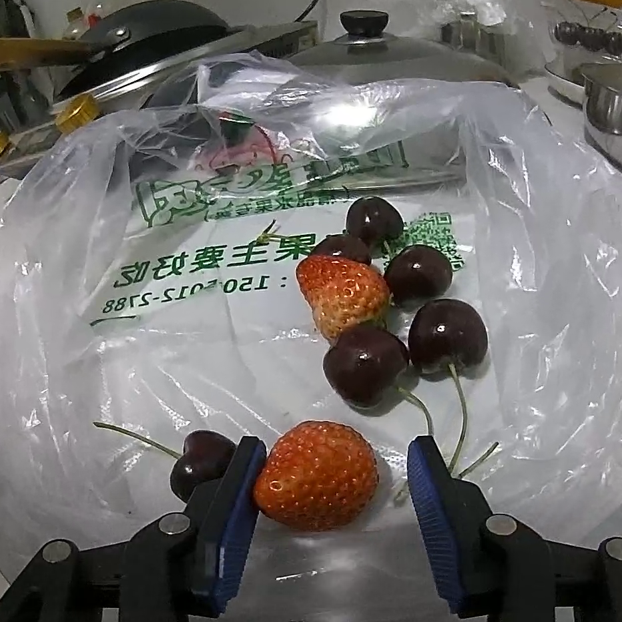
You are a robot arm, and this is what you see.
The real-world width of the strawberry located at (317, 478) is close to 0.030 m.
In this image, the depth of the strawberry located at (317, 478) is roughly 0.100 m.
